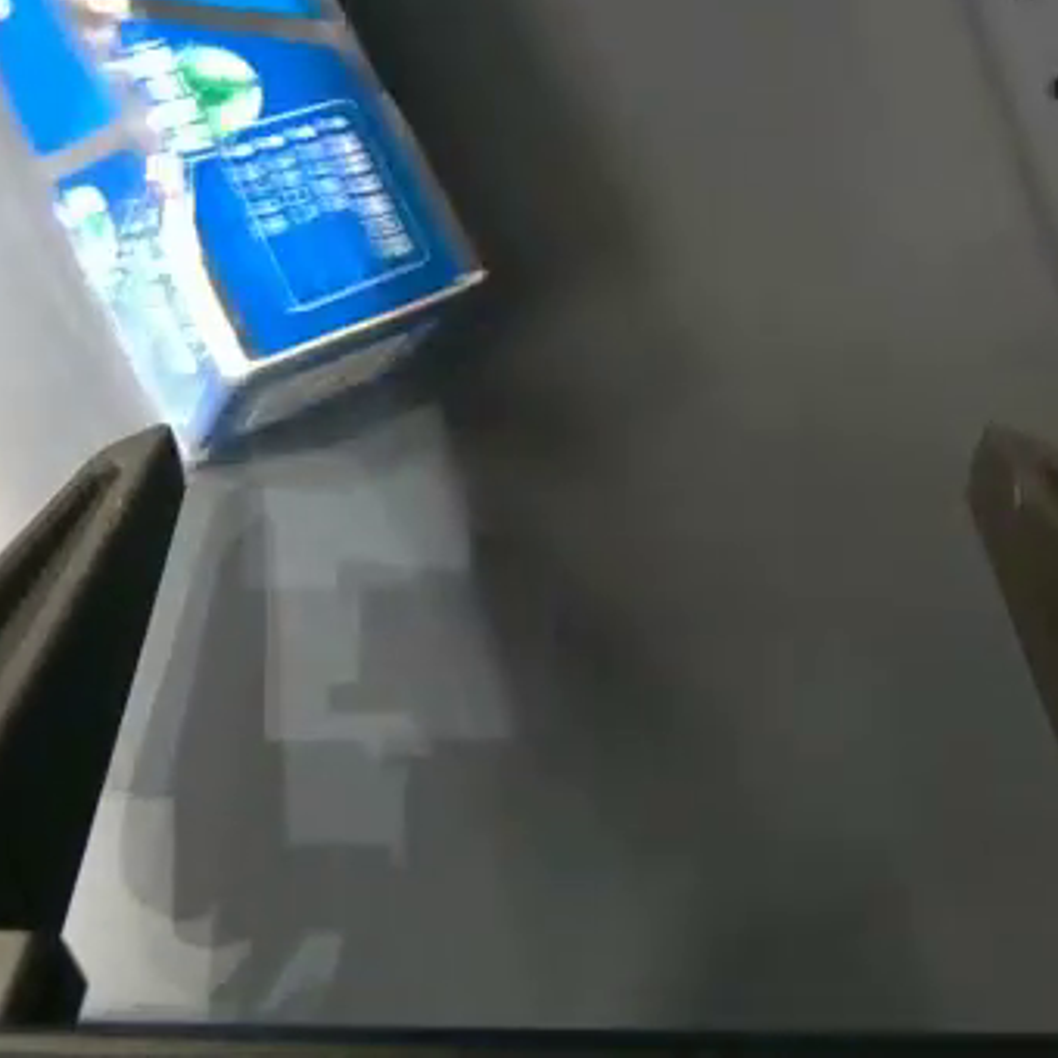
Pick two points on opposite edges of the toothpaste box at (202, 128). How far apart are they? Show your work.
Physical size ≈ 5.0 cm
Edge pixels: (53, 208), (355, 47)
Size in pixels = √((355 − 53)² + (208 − 47)²) = 342 px
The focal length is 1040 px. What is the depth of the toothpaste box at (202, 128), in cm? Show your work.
Depth = focal length × physical size ÷ size in pixels = 1040 × 5.0 ÷ 342 = 15.2 cm
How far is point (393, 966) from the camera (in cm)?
16.7
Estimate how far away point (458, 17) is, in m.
0.209
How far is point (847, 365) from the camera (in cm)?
22.5
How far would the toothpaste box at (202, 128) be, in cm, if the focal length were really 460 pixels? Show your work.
Depth = focal length × physical size ÷ size in pixels = 460 × 5.0 ÷ 342 = 6.7 cm
